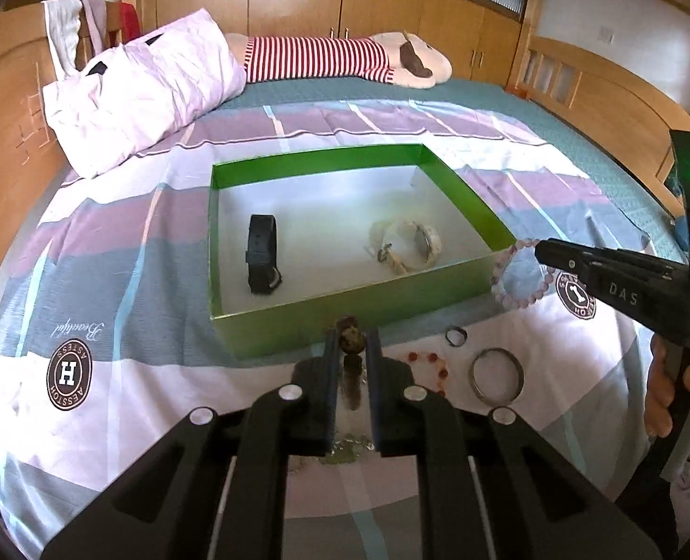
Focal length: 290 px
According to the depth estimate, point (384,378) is nine centimetres from the camera.
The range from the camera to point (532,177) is forty-nine centimetres.
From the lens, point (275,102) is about sixty-three centimetres away.
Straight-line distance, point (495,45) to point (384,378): one hundred seventy-nine centimetres.
